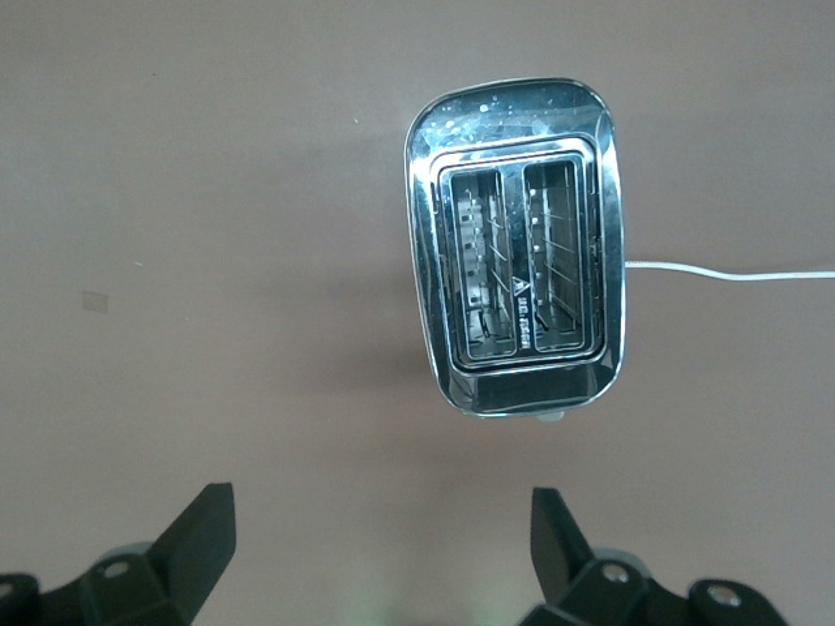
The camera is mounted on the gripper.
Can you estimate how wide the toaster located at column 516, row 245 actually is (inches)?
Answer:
Around 6.0in.
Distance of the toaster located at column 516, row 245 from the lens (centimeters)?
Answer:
Around 37.2cm.
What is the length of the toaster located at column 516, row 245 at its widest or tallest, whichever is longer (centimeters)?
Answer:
Around 24.8cm.
